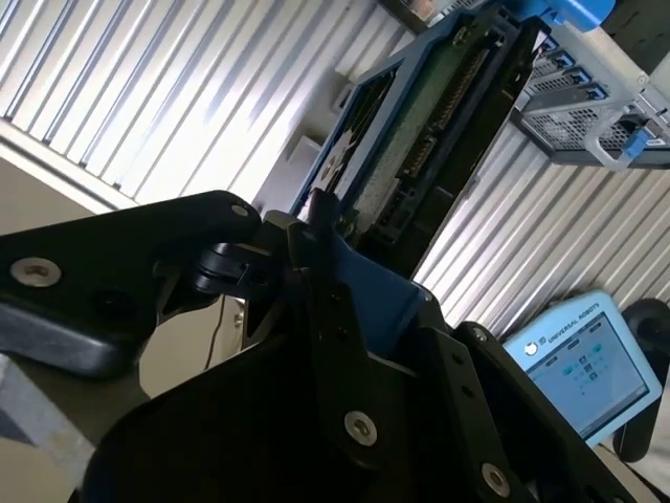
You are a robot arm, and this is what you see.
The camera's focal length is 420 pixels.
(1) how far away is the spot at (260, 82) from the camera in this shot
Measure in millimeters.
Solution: Its depth is about 445mm.
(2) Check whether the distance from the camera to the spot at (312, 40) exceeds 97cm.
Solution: No
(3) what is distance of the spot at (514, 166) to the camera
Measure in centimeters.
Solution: That's 49.2cm.
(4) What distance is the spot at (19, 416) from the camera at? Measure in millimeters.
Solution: Depth: 63mm.
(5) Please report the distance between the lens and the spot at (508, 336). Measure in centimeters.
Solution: The depth is 54.4cm.
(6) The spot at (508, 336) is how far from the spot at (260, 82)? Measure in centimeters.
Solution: Roughly 43.8cm in a straight line.
